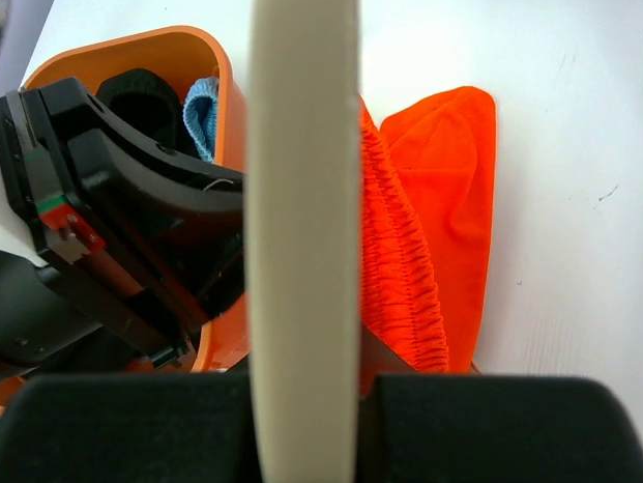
From the lens, the spot at pixel (208, 88) is about 39.6 centimetres away.
The straight-line distance between the spot at pixel (491, 106) and the spot at pixel (208, 88) is 31.2 centimetres.
Measured from the camera, the spot at pixel (49, 12) is 75.2 centimetres away.
Measured in 3D, the distance from the spot at pixel (585, 369) to the spot at pixel (183, 271) is 40.2 centimetres.
From the lens, the spot at pixel (575, 391) is about 3.3 centimetres away.
Looking through the camera, the spot at pixel (614, 201) is about 41.2 centimetres away.
Between the spot at pixel (585, 369) and the spot at pixel (183, 271), the one closer to the camera is the spot at pixel (183, 271).
